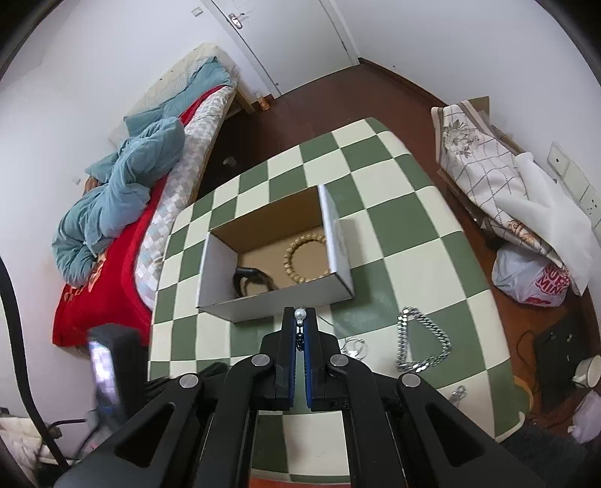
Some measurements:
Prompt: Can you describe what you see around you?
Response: I'm looking down at a table in a room, with an open box on it that holds a beaded loop and a dark, curved item, and a silver chain and other small shiny items lie nearby. A bed with rumpled bedding is on the left, and a closed door is at the top. Cloth and bags are piled against the wall on the right.

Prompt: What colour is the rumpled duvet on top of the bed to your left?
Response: Blue-teal

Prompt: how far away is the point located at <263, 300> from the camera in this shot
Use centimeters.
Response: 24.8cm

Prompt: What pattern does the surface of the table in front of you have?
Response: It has a checkerboard pattern of green and cream squares.

